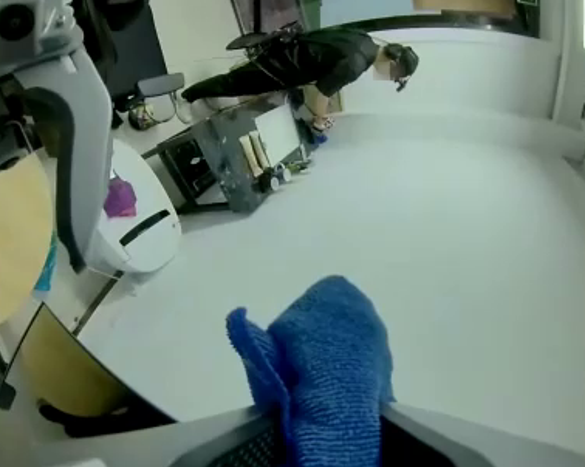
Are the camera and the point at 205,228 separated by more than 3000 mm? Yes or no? no
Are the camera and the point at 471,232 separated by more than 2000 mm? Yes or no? no
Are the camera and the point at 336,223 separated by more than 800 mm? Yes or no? yes
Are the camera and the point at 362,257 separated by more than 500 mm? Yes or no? yes
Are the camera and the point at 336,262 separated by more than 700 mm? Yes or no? yes
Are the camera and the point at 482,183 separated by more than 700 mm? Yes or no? yes
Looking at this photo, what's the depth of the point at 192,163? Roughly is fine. 1455 mm
